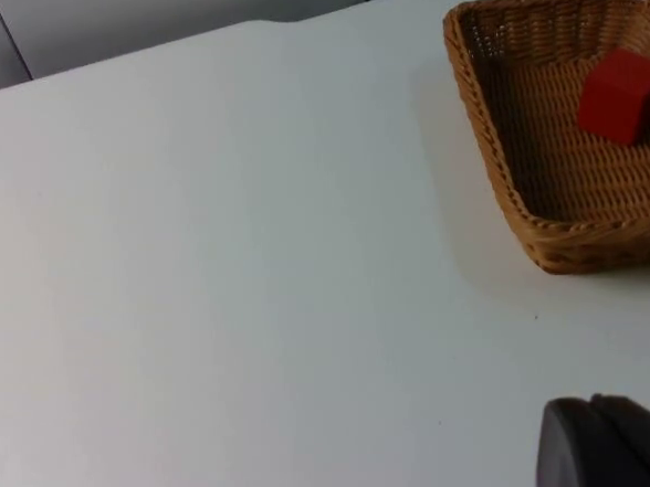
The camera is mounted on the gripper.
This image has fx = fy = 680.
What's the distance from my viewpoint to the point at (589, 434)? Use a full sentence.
The point at (589, 434) sits 10.2 cm from the camera.
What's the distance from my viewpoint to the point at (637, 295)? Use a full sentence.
The point at (637, 295) sits 47.7 cm from the camera.
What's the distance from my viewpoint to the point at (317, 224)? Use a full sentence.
The point at (317, 224) sits 55.3 cm from the camera.
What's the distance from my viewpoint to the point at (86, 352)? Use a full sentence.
The point at (86, 352) sits 49.1 cm from the camera.
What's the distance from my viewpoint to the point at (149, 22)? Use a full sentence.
The point at (149, 22) sits 75.1 cm from the camera.
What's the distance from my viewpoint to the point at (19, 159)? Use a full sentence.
The point at (19, 159) sits 63.6 cm from the camera.
